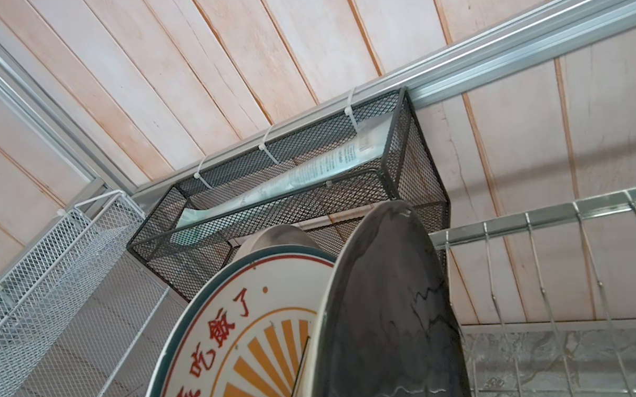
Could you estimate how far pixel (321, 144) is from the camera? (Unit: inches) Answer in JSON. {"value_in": 14.5}
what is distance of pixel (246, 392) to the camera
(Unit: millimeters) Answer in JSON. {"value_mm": 161}
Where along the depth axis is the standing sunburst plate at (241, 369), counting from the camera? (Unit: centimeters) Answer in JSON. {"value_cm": 16.3}
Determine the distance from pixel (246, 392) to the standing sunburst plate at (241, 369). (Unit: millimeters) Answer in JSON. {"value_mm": 10}
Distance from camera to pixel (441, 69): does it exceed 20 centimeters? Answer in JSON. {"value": true}
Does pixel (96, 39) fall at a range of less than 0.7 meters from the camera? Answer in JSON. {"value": true}
